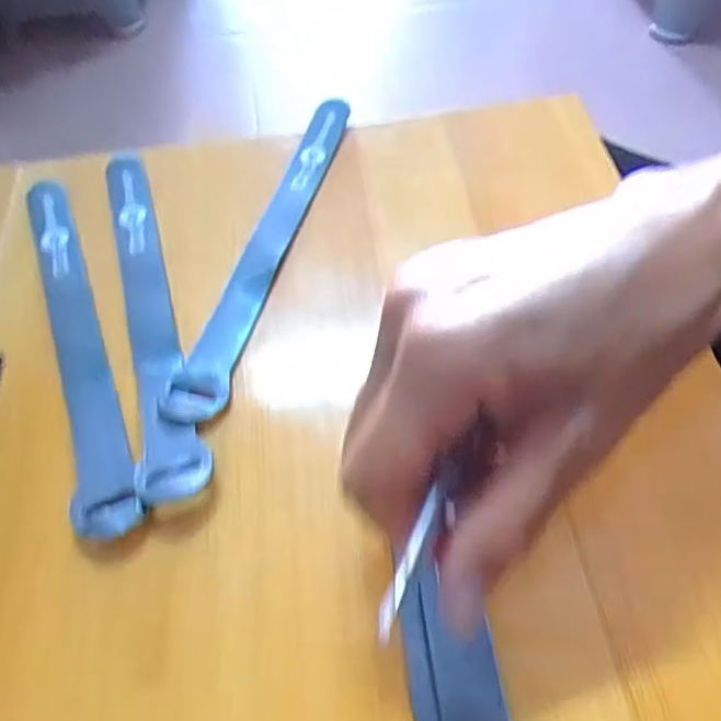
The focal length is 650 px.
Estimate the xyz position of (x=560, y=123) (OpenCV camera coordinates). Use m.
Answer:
(0.105, -0.125, 0.341)

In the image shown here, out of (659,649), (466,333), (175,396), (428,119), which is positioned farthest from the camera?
(428,119)

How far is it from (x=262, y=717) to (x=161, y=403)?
11.5 cm

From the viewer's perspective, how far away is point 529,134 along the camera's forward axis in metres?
0.341

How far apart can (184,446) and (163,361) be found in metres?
0.042

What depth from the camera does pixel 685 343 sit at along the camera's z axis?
0.162m

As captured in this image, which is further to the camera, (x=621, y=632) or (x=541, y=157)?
(x=541, y=157)

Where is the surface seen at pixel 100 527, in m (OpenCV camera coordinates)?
(-0.088, 0.057, 0.221)

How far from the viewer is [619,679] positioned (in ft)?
0.641

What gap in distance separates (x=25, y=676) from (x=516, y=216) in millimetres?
315

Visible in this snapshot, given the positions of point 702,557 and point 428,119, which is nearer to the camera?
point 702,557

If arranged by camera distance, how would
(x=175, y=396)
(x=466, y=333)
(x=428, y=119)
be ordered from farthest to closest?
(x=428, y=119)
(x=175, y=396)
(x=466, y=333)

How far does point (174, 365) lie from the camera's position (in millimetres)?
258

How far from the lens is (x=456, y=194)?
1.185 feet

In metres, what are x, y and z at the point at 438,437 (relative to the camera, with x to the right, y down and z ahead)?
(0.020, 0.019, 0.162)

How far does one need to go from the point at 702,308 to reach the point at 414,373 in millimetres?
73

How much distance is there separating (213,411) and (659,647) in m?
0.172

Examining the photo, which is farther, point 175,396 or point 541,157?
point 541,157

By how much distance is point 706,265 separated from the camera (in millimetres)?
162

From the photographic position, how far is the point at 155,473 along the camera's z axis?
0.228m

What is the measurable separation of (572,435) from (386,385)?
4.8cm

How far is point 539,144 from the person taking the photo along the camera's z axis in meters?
0.345

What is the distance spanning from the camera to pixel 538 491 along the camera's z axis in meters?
0.165
